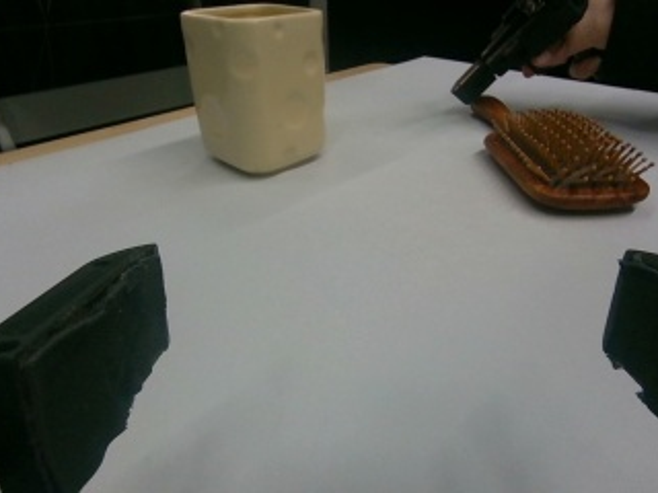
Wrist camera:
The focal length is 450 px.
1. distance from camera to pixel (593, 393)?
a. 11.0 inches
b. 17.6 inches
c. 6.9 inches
c. 6.9 inches
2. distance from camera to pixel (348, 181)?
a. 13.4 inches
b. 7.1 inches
a. 13.4 inches
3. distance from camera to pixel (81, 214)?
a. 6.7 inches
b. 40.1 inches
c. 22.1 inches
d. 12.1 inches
d. 12.1 inches
